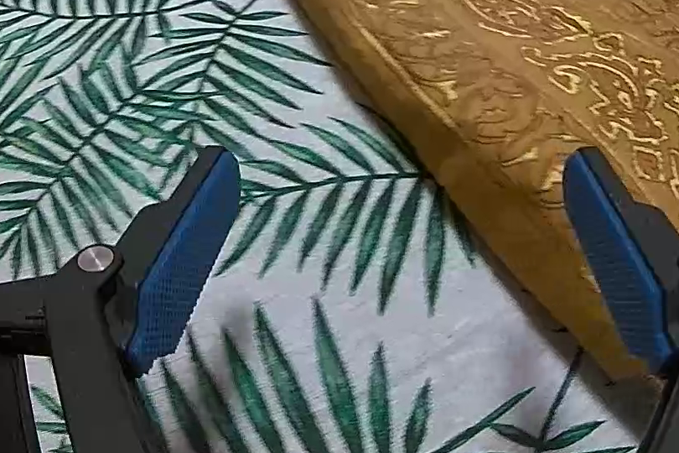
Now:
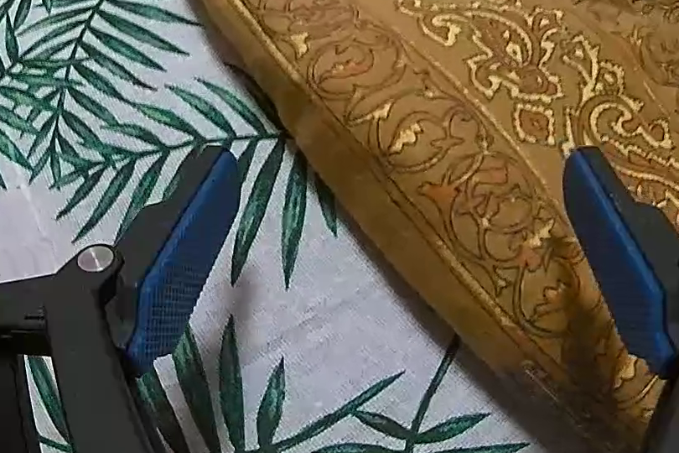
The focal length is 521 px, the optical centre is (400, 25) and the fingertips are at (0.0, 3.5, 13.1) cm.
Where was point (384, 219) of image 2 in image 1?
[528, 250]
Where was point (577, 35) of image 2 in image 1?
[674, 84]
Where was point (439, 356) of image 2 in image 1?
[564, 372]
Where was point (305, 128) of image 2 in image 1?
[451, 168]
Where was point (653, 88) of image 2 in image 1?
out of view
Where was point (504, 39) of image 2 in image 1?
[615, 87]
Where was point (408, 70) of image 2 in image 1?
[547, 115]
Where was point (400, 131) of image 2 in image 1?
[548, 171]
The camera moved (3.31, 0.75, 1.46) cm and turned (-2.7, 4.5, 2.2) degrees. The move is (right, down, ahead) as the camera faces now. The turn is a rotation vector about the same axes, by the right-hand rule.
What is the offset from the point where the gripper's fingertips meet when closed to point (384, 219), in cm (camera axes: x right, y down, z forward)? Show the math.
Same point in image 1: (528, 250)
Lens distortion: too large to triangulate
Depth by eye ≈ 13.5 cm
Right of the camera ≈ -0.5 cm
Down from the camera ≈ 5.3 cm
From the fingertips = (right, down, depth) - fingertips = (-0.5, 5.3, 13.5) - (0.0, 3.5, 13.1) = (-0.5, 1.8, 0.4) cm
Between the fingers? no
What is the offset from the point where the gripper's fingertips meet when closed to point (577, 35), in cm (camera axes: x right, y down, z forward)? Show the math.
Same point in image 1: (674, 84)
Lens distortion: too large to triangulate
Depth by eye ≈ 18.9 cm
Right of the camera ≈ 6.7 cm
Down from the camera ≈ 0.4 cm
From the fingertips = (right, down, depth) - fingertips = (6.7, 0.4, 18.9) - (0.0, 3.5, 13.1) = (6.7, -3.1, 5.8) cm
Between the fingers? no
